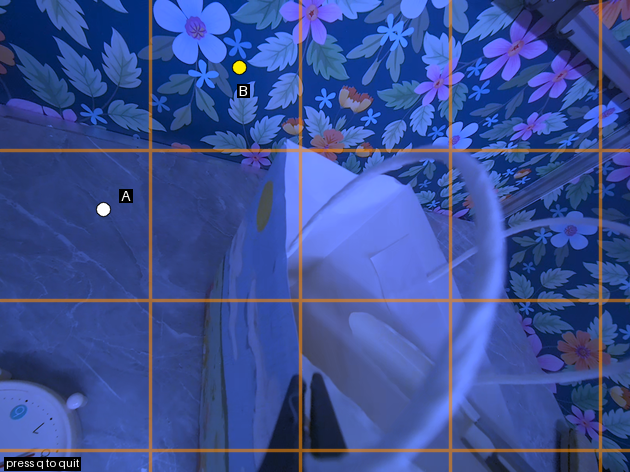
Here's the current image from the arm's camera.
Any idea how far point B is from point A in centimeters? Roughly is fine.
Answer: 26 cm
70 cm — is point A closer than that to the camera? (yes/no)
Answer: yes
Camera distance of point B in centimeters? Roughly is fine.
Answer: 38 cm
